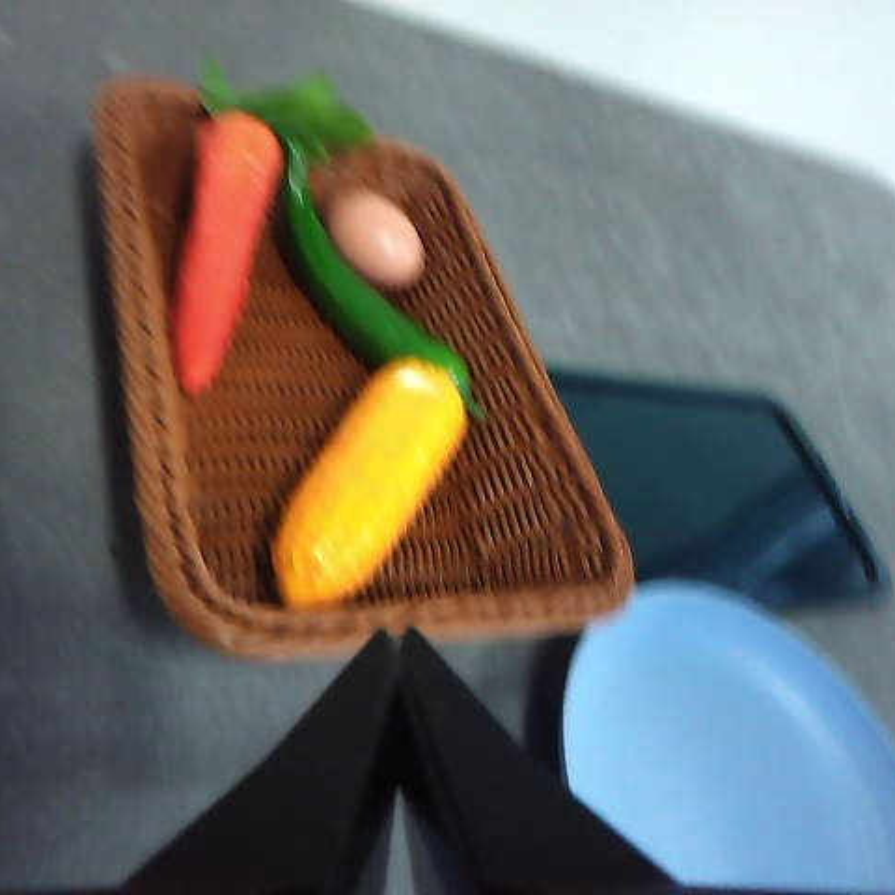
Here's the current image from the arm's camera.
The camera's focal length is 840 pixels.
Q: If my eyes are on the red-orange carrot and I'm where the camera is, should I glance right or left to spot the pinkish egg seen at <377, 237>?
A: Right.
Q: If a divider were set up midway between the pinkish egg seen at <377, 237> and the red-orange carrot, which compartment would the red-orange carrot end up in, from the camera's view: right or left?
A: Left.
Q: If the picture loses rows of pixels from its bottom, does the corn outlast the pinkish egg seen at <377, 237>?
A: No.
